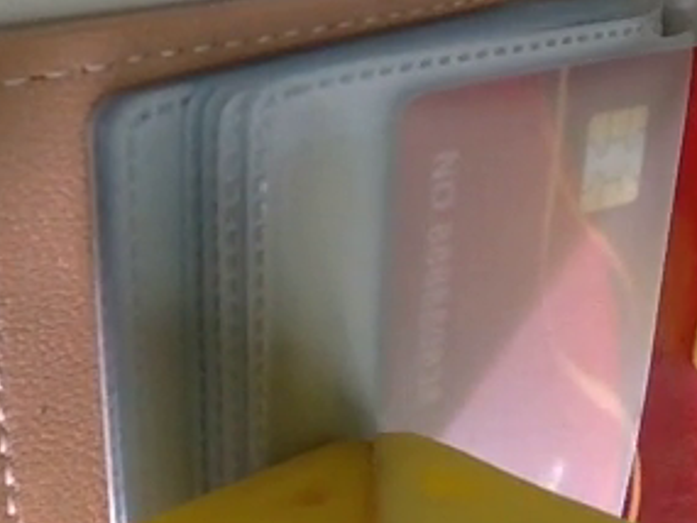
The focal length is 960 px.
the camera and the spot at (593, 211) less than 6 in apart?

yes

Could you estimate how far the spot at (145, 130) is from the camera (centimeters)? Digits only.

7

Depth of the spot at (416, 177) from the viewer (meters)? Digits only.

0.08

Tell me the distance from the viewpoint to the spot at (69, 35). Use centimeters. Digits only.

7

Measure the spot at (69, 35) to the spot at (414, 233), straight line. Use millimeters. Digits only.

36

